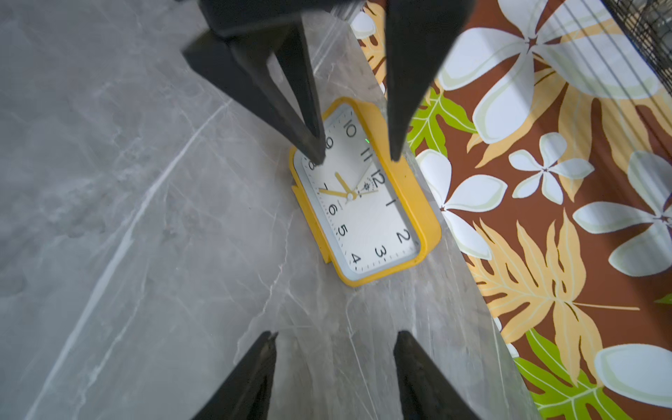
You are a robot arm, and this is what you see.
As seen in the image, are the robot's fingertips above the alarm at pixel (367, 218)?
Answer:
no
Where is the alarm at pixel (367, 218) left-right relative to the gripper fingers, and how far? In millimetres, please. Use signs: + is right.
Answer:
26
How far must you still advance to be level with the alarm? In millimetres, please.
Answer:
112
